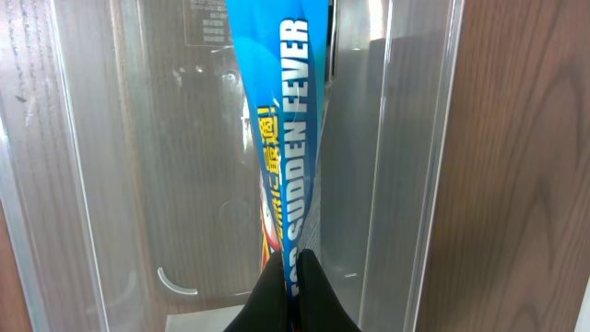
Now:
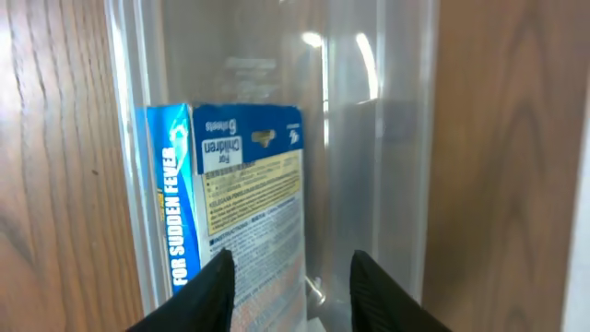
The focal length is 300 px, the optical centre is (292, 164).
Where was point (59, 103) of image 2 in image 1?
out of view
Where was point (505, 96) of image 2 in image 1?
[547, 51]
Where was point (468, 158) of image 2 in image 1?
[493, 124]
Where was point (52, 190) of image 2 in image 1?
out of view
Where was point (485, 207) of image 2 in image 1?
[506, 186]
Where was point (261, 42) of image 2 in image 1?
out of view
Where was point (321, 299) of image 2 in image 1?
hidden
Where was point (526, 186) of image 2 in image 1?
[558, 165]
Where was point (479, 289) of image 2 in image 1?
[488, 278]
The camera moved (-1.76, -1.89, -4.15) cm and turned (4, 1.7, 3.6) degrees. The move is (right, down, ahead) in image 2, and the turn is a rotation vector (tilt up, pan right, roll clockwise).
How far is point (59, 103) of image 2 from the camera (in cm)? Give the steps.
In image 1: out of view, so can't triangulate
Estimated depth: about 17.7 cm
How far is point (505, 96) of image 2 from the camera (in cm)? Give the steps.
In image 1: (547, 51)
Lens distortion: small
With the camera's turn undone = (547, 51) rotated by (-4, -1.7, -3.6) degrees = (520, 62)
Shift in y = 62 - 96 = -34 px
Pixels from centre = 62 - 164 = -102 px
Depth = (focal length * move down - pixels from centre * move ahead) / shift = (300 * (-1.89) - (-102) * (-4.15)) / (-34) = (-567 - 423.3) / (-34) = -990.3 / (-34) = 29.1 cm
